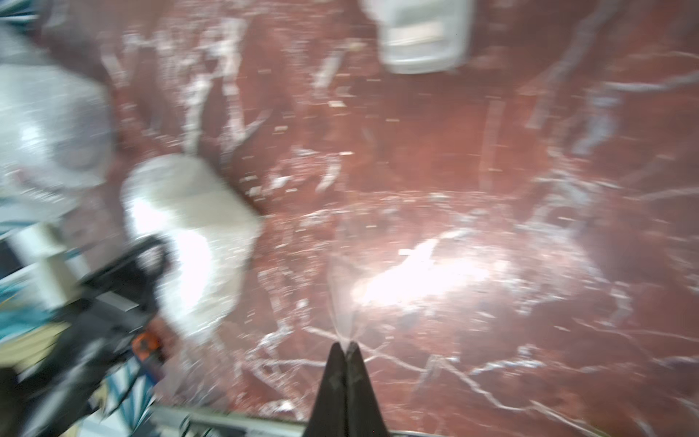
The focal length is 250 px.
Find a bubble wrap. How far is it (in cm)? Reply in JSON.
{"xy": [56, 137], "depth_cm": 30.4}
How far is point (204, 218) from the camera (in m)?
0.230
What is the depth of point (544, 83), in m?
0.156
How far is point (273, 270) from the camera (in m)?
0.312
